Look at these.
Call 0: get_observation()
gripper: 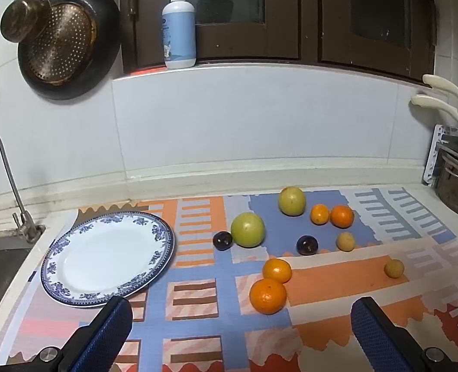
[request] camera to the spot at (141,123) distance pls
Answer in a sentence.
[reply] Looking through the camera, the spot at (141,123) is about 47.8 centimetres away.
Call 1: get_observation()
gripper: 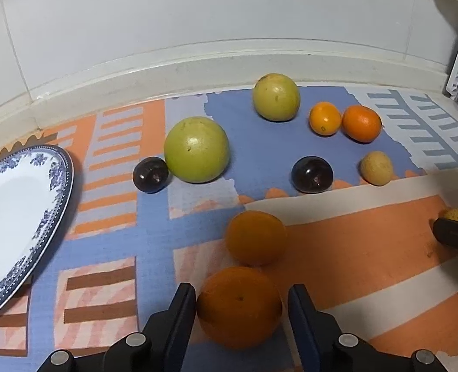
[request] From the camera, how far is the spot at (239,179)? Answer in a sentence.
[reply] The spot at (239,179) sits 20.7 centimetres from the camera.
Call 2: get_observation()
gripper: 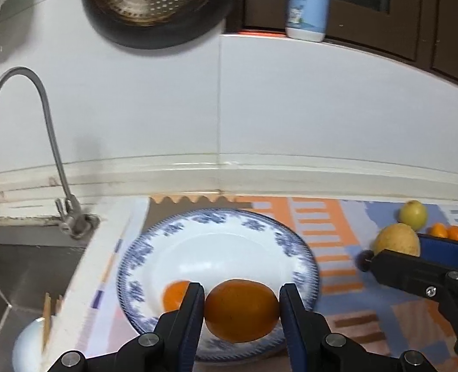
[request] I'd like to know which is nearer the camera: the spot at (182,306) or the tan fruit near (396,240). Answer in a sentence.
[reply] Between the spot at (182,306) and the tan fruit near (396,240), the one that comes first in depth is the spot at (182,306).
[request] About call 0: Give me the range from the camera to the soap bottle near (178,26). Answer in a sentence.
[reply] From the lens, the soap bottle near (178,26) is about 41.0 centimetres away.
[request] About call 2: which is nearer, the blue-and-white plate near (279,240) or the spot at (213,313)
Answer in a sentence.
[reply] Looking at the blue-and-white plate near (279,240) and the spot at (213,313), what sits nearer the lens is the spot at (213,313).
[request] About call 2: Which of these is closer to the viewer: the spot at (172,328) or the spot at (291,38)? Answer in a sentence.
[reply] In the comparison between the spot at (172,328) and the spot at (291,38), the closer to the camera is the spot at (172,328).
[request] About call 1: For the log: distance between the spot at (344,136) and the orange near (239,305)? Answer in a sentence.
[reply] The real-world distance between the spot at (344,136) and the orange near (239,305) is approximately 21.0 centimetres.
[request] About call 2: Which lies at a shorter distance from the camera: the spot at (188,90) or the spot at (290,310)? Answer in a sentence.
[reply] Between the spot at (188,90) and the spot at (290,310), the one more in the foreground is the spot at (290,310).
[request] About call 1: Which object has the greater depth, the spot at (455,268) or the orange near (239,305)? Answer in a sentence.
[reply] Seen from the camera, of the spot at (455,268) and the orange near (239,305) the further one is the spot at (455,268).
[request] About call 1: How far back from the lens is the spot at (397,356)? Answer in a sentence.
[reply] The image puts the spot at (397,356) at a depth of 6.1 centimetres.
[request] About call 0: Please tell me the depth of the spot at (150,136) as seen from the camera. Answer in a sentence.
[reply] In camera coordinates, the spot at (150,136) has a depth of 49.1 centimetres.
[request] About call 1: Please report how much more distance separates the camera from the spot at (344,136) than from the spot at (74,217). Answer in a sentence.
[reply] Along the optical axis, the spot at (344,136) is offset behind the spot at (74,217) by 6.2 centimetres.
